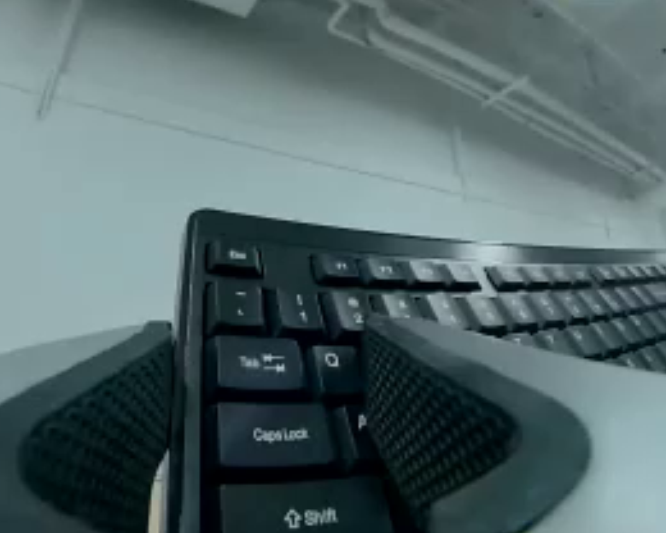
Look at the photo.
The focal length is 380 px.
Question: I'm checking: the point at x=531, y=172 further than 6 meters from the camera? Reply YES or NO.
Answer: NO.

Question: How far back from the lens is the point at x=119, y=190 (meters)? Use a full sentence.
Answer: The distance between the lens and the point at x=119, y=190 is 1.077 meters.

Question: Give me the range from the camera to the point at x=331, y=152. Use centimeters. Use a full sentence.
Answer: Looking through the camera, the point at x=331, y=152 is about 164.5 centimeters away.

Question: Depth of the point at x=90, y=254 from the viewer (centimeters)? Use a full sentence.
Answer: The distance between the lens and the point at x=90, y=254 is 102.9 centimeters.

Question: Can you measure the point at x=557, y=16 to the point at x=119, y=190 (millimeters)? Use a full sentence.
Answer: The point at x=557, y=16 and the point at x=119, y=190 sit about 2724 millimeters from each other.

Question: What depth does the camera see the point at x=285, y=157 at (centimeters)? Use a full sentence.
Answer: The point at x=285, y=157 sits 148.6 centimeters from the camera.

